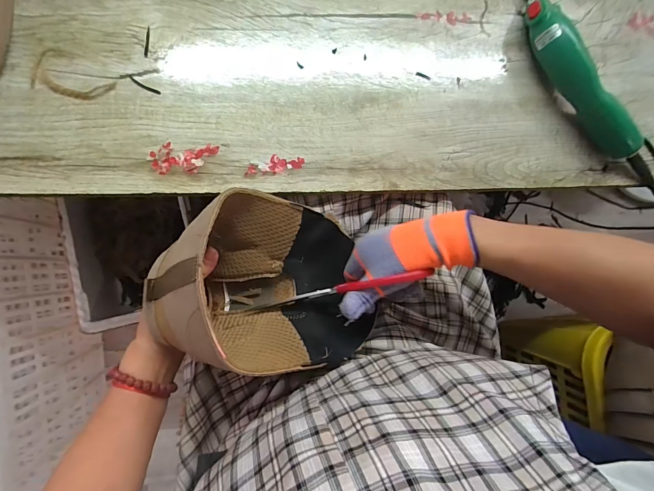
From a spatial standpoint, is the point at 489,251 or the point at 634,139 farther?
the point at 634,139

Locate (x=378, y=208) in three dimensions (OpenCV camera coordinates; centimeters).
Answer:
(6.4, -4.7, 43.3)

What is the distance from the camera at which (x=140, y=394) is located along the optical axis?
309 millimetres

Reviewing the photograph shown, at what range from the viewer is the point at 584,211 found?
1.074 metres

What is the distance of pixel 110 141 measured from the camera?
0.361 meters

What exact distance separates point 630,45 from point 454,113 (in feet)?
0.916

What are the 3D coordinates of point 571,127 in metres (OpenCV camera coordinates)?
(0.308, -0.149, 0.441)

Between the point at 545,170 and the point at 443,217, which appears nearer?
the point at 443,217

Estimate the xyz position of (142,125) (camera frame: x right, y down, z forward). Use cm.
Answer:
(-20.2, -13.2, 36.8)

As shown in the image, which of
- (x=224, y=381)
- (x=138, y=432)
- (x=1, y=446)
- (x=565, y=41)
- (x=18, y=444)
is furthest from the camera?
(x=18, y=444)

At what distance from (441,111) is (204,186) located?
29.7 cm

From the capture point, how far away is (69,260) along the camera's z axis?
2.240ft

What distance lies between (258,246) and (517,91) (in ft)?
1.245

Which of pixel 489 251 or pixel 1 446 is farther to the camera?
pixel 1 446

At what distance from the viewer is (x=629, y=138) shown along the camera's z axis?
1.364 feet

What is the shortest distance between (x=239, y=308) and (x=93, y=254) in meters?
0.554

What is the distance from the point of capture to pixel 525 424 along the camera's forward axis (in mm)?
213

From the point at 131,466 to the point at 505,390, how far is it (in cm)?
31.3

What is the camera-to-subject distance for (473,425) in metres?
0.218

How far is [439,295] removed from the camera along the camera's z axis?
408mm

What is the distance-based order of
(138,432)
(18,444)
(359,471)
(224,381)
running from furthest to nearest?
(18,444), (224,381), (138,432), (359,471)

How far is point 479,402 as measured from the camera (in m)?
0.231

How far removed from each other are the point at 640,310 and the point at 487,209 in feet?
2.049
